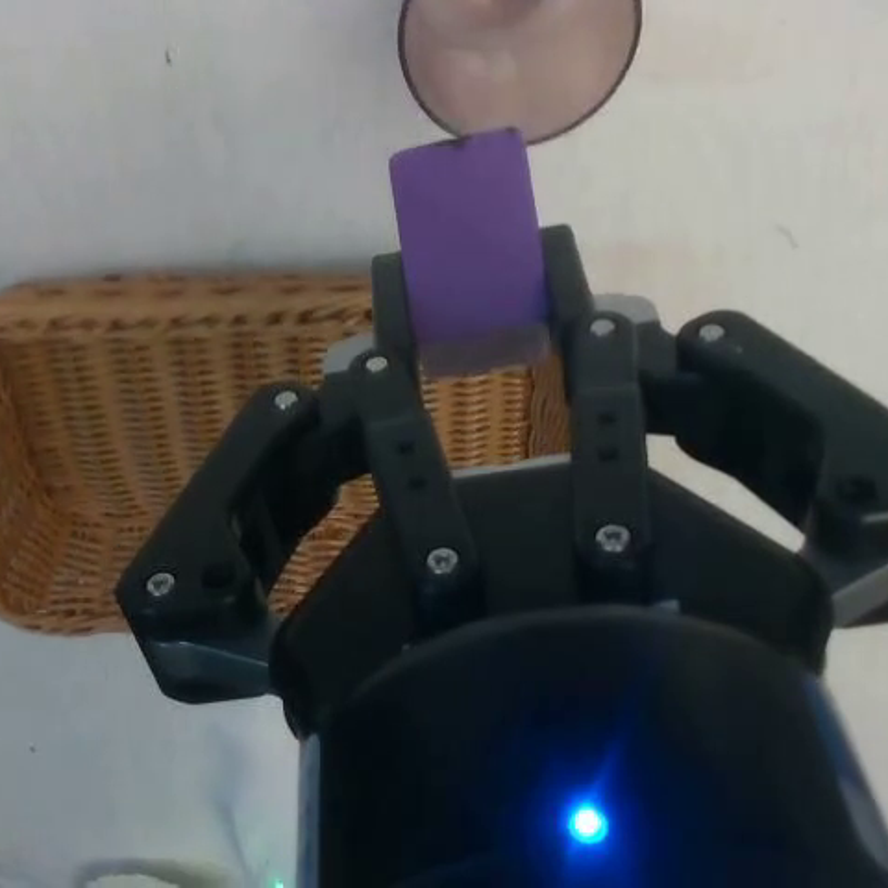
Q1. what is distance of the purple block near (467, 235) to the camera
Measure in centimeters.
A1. 19.9

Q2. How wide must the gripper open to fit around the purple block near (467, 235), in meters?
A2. 0.024

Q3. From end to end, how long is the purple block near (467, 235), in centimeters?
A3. 4.1

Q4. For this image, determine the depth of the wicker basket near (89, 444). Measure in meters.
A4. 0.533

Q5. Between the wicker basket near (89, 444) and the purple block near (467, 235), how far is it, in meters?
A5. 0.362

